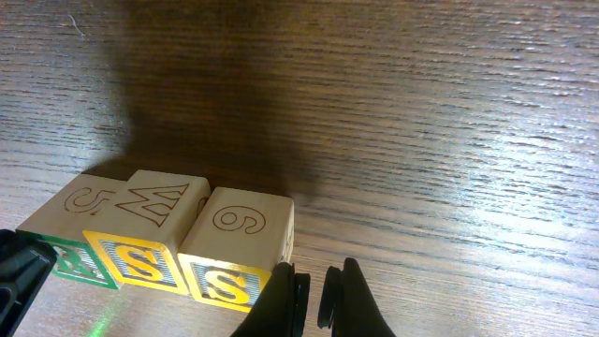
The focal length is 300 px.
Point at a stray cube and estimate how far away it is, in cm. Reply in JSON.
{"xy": [238, 242], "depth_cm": 9.3}
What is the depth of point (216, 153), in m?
0.10
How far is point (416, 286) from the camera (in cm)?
12.9
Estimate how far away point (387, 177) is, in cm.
9.6
